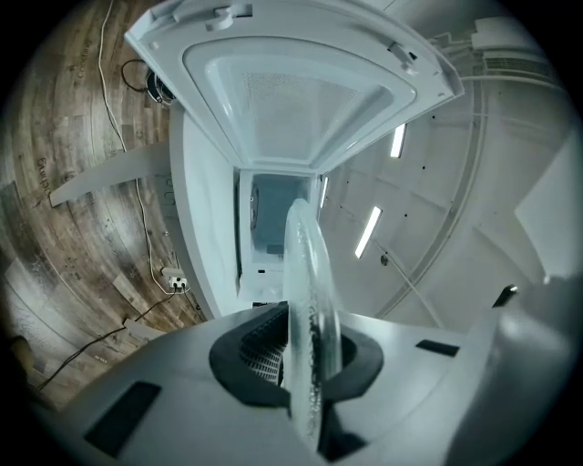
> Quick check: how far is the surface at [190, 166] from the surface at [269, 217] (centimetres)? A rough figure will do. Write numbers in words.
fifty centimetres
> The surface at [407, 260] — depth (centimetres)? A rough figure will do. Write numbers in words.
two hundred twenty-eight centimetres
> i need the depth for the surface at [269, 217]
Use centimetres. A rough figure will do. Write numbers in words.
sixty-five centimetres
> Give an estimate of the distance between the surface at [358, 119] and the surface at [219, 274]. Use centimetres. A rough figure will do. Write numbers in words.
thirty-seven centimetres
